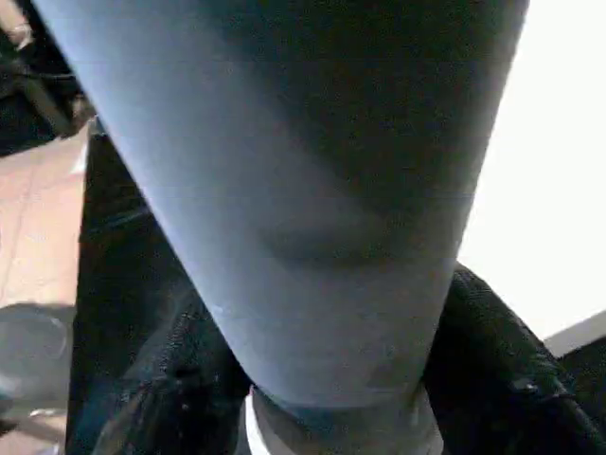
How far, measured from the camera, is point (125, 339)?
201 millimetres

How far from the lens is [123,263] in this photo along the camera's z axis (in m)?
0.23

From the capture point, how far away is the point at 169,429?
0.197ft

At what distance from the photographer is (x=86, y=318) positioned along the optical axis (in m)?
0.21

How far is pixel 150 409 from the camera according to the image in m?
0.06

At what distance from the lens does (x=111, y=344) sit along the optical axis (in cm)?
20.0

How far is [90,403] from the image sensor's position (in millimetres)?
181

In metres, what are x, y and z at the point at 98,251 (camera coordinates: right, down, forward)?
(-0.132, 0.013, 0.239)

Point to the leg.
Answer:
[311, 189]

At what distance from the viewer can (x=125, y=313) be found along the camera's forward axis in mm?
210
